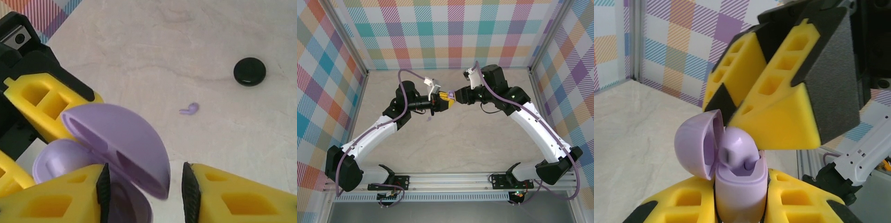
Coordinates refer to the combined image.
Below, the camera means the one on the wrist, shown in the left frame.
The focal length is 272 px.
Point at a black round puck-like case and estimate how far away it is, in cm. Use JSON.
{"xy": [249, 72], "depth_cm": 43.0}
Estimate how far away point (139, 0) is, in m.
0.634
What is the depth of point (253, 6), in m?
0.501
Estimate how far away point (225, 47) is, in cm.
48.7
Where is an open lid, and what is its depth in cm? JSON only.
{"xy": [124, 140], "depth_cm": 8.7}
